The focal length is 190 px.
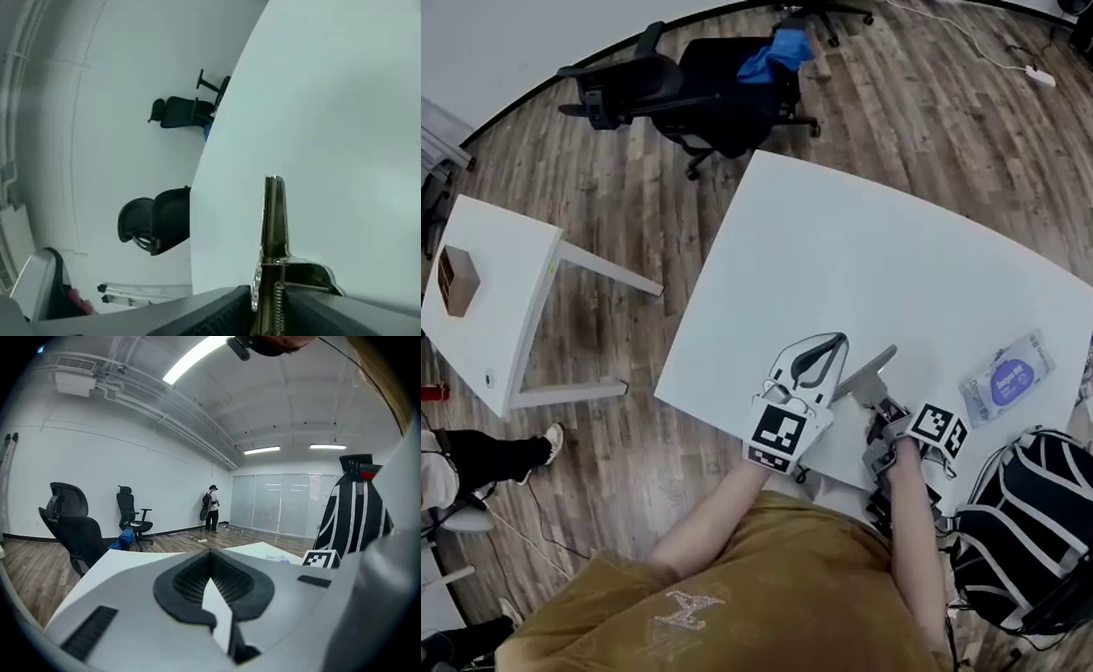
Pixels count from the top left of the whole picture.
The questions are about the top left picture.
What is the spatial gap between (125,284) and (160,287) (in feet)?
1.97

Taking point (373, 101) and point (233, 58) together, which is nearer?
point (373, 101)

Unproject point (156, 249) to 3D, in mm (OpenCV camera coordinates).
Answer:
(-275, 381, 874)

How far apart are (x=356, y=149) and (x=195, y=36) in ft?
8.74

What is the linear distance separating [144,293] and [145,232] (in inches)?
105.42

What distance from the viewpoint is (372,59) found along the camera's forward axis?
0.08 m

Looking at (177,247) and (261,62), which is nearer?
(261,62)

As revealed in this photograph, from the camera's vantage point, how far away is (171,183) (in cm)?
255.8

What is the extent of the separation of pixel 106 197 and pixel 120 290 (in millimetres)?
1595

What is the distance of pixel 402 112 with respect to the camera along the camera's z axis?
5.8 centimetres

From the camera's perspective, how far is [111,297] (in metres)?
2.64

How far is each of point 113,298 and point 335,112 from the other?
12.343 ft

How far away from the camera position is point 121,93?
7.260 feet

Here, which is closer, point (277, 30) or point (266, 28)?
point (277, 30)

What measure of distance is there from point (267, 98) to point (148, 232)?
858 millimetres

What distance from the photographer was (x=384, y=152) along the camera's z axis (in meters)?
0.07

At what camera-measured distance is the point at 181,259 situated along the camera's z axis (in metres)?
2.84

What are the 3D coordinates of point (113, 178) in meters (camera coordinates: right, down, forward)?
(-1.241, 0.115, 2.404)

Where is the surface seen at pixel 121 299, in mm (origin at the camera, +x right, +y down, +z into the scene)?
(-1621, 2065, 2661)

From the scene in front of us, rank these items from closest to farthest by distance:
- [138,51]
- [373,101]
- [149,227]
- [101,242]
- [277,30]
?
[373,101]
[277,30]
[149,227]
[138,51]
[101,242]

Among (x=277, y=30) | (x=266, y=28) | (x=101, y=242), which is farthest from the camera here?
(x=101, y=242)

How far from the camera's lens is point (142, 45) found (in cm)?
211.2

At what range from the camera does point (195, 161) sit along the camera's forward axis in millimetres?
2544
